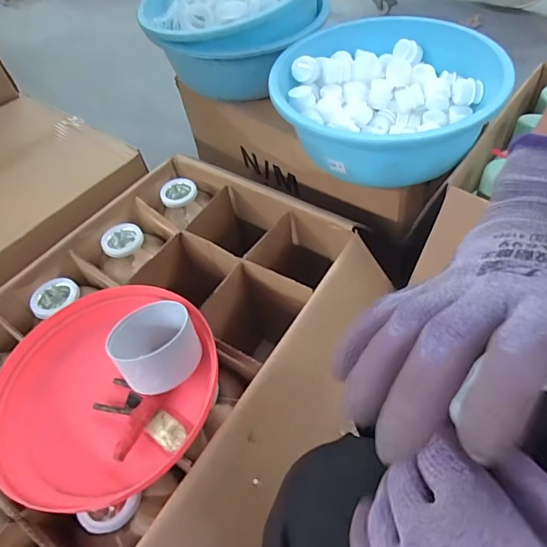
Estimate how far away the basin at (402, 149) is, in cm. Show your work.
Edge pixels: (268, 86), (514, 86)
True size ≈ 40.0 cm
Size in pixels = 514 - 268 = 246 px
Focal length ≈ 440 px
Depth = focal length * true size / size in pixels = 440 * 40.0 / 246 = 71.5 cm
